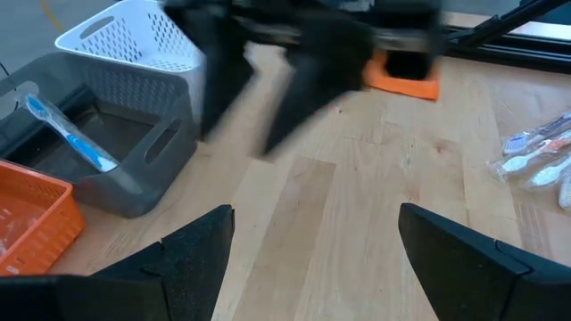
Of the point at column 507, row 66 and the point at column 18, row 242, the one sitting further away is the point at column 507, row 66.
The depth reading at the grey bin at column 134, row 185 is 253 millimeters.
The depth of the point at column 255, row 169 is 325 millimeters.
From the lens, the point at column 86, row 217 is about 286 millimeters away.
